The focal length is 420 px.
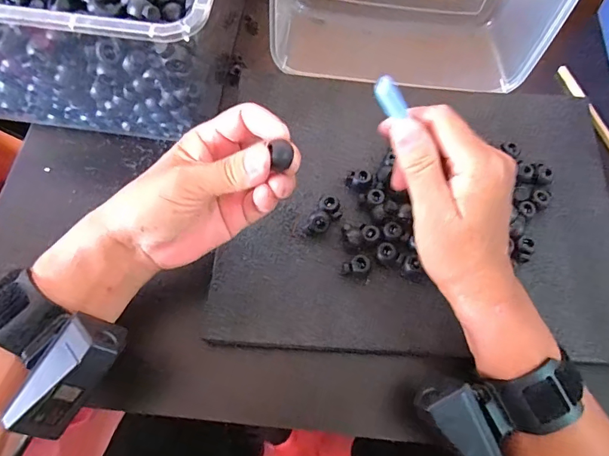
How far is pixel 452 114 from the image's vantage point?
24.5 centimetres

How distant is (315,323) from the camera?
0.311m

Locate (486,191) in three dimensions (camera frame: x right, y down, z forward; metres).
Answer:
(0.103, -0.020, 0.236)

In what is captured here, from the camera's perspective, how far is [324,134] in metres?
0.379

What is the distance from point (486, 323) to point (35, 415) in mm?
256

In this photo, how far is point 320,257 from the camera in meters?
0.331

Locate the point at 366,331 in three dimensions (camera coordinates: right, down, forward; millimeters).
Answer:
(46, 77, 312)

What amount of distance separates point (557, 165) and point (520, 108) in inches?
2.59

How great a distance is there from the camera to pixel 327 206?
0.340 m

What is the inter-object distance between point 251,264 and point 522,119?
0.921ft

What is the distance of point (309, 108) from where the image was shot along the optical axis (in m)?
0.388

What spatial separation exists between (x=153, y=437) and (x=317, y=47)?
47.3 centimetres

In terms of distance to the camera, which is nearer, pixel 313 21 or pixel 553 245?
pixel 553 245

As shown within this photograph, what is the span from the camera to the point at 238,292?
316mm

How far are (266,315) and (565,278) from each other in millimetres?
241

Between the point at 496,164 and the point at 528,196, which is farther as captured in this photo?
the point at 528,196

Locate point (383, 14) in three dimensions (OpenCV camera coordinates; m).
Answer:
(0.085, -0.228, 0.450)

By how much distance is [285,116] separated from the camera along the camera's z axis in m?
0.381

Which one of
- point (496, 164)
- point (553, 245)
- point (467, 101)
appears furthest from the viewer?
point (467, 101)

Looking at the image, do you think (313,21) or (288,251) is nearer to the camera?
(288,251)

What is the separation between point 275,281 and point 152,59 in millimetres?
175

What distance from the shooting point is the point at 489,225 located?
9.51 inches

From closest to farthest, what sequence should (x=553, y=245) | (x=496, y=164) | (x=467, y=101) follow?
(x=496, y=164) < (x=553, y=245) < (x=467, y=101)
